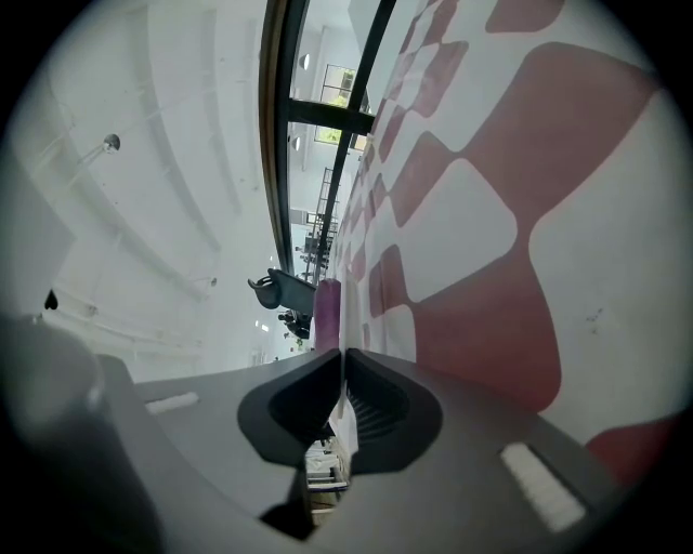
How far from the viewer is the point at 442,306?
0.298 ft

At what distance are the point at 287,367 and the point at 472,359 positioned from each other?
94 millimetres

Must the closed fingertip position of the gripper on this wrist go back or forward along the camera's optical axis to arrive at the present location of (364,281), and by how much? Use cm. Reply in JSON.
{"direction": "forward", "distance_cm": 14.4}

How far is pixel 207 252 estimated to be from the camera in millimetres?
3239

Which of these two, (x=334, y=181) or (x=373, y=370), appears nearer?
(x=373, y=370)

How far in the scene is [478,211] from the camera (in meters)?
0.069

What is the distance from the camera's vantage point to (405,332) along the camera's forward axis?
0.124m

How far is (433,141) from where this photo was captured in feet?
0.340

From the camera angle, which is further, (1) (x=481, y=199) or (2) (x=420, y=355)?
(2) (x=420, y=355)

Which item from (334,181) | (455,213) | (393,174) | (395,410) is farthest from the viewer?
(334,181)

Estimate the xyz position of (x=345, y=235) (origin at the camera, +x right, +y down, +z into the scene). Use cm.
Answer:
(-0.2, -11.2, 46.9)

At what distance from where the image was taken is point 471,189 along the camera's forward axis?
7.3cm

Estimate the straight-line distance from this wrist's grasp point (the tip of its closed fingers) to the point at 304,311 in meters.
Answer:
1.123

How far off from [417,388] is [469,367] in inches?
1.19

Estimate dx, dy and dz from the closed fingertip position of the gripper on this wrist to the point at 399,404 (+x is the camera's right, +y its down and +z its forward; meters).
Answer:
(0.030, 0.005, -0.047)

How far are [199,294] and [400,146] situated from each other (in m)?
4.725

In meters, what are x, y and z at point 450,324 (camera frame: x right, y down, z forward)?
(0.059, 0.029, 0.082)

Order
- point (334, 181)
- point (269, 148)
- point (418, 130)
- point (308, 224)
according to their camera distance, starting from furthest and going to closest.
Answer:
point (308, 224) > point (334, 181) > point (269, 148) > point (418, 130)

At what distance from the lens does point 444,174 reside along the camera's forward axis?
95 mm

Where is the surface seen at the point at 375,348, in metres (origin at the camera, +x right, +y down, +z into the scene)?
(0.033, 0.086, 0.176)

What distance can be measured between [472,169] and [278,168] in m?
0.570

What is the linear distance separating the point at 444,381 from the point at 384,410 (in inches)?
1.29

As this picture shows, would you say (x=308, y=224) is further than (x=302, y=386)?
Yes

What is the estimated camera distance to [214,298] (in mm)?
3516

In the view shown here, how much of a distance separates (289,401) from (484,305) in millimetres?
101

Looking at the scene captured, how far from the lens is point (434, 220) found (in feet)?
0.345

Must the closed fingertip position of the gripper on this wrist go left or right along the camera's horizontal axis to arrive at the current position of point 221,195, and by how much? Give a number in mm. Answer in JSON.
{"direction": "left", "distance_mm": 3112}
